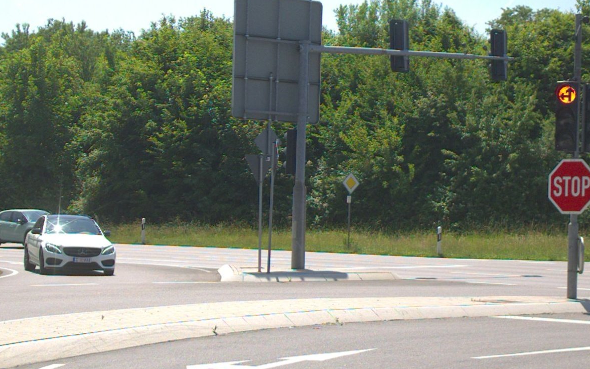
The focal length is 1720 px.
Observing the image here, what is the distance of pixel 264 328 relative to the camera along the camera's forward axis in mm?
21397

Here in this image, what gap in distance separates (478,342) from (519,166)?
5407 cm

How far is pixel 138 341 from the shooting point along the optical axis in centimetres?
1850

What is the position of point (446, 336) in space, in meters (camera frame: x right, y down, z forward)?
(1.84, 1.84, 21.01)

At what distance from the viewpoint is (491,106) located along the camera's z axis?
75.7 metres

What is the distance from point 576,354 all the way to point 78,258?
24.7 meters

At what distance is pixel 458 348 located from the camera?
19039 millimetres

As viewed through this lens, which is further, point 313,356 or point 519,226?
point 519,226

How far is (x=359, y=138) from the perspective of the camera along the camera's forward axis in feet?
259

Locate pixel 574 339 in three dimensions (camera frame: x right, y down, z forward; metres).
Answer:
(3.37, 1.86, 20.88)

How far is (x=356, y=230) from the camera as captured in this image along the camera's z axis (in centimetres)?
6304

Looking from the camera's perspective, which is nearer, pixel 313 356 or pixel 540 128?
pixel 313 356

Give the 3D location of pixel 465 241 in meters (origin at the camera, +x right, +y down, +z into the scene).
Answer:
(6.13, 2.04, 61.93)

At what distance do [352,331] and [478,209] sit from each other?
173 feet

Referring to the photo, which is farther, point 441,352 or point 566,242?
point 566,242

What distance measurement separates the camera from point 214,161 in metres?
79.2

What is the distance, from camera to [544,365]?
16794 mm

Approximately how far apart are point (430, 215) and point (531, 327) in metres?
51.5

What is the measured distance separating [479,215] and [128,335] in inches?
2220

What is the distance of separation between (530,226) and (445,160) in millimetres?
6255

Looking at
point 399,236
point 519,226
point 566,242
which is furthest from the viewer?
point 519,226

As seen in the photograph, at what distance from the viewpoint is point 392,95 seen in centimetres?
7870

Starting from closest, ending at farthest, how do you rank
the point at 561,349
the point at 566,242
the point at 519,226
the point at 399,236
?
the point at 561,349, the point at 566,242, the point at 399,236, the point at 519,226
